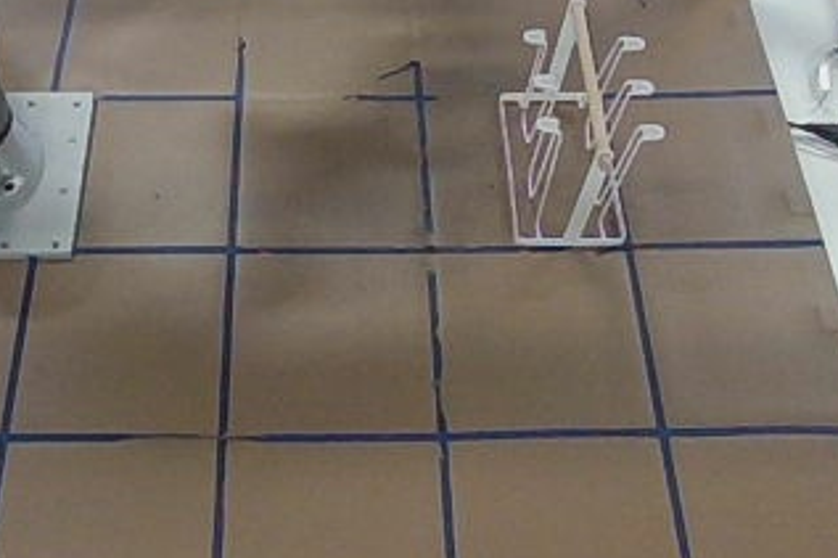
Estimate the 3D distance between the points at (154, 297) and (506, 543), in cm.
48.5
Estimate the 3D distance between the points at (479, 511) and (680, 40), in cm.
73.7
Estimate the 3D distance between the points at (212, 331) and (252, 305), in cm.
5.7
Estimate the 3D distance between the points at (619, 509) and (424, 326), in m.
0.288
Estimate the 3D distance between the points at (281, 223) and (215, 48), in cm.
30.4
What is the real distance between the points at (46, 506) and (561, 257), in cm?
65.4
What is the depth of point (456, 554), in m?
0.999
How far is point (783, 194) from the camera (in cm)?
121.3
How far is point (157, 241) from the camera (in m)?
1.190
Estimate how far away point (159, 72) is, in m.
1.319
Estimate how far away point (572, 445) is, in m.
1.055
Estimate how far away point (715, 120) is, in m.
1.266
